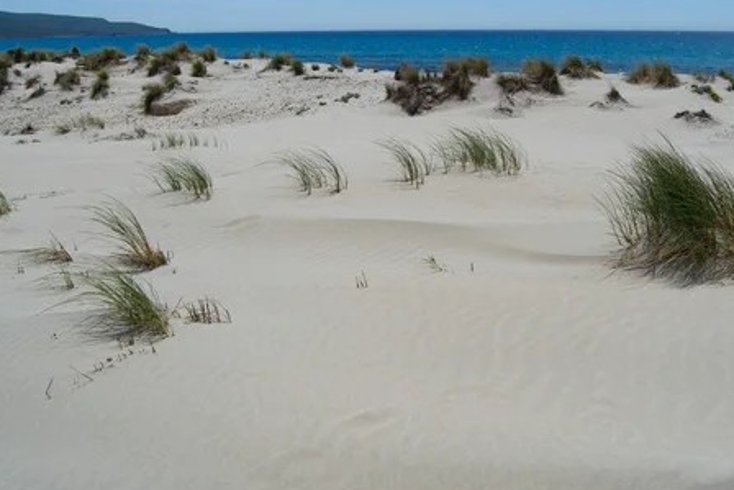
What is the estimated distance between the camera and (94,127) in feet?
57.8

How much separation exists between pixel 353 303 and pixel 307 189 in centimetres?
416

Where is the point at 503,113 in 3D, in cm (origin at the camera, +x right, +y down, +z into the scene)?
(334, -320, 1533)

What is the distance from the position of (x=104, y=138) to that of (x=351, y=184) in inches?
388

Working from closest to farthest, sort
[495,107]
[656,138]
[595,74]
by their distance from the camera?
[656,138]
[495,107]
[595,74]

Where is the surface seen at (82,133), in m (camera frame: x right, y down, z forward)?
(-7.51, -2.96, 17.28)

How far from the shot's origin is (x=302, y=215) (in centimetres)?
775

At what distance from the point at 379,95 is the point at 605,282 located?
14.4 meters

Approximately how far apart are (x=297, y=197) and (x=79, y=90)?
16.4 m

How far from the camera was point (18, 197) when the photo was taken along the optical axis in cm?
997

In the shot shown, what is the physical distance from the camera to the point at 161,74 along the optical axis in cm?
2347

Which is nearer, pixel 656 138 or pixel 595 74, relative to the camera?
pixel 656 138

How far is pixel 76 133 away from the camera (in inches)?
686

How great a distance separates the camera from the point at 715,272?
504cm

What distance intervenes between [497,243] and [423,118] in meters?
9.57

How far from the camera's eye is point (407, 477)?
304 centimetres

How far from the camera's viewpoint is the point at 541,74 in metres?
17.3

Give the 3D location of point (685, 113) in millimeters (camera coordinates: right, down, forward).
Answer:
(6939, -2853, 13475)

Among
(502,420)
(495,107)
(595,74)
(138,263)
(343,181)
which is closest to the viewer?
(502,420)

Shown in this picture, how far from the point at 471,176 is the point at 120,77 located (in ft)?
61.8

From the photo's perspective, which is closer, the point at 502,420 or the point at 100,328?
the point at 502,420

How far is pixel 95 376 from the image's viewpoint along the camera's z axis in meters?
4.20

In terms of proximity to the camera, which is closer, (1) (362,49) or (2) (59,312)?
(2) (59,312)
